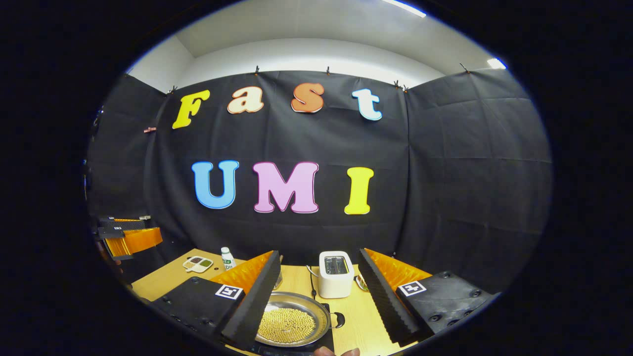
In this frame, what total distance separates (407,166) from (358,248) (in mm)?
703

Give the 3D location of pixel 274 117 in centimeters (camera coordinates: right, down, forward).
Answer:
(-25.8, -44.8, 87.7)

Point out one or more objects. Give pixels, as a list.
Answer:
- steel pot (293, 324)

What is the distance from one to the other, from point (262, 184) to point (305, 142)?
0.370m

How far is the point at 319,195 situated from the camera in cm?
90.3

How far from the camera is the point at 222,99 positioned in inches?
31.44

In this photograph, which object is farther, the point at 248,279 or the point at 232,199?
the point at 232,199

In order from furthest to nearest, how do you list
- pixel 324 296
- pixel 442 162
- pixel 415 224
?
pixel 415 224, pixel 442 162, pixel 324 296

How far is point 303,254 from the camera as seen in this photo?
896 millimetres

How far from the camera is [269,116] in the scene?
875 mm

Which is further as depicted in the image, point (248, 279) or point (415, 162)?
point (415, 162)

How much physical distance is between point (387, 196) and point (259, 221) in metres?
0.808

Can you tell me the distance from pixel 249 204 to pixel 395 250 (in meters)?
1.059

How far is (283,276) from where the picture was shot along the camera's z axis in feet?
2.122

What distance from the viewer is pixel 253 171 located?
86.9 centimetres

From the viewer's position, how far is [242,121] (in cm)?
83.4

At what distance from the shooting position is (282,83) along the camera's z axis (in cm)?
87.4

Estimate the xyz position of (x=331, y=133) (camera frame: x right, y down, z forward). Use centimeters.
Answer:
(8.5, -32.7, 91.0)
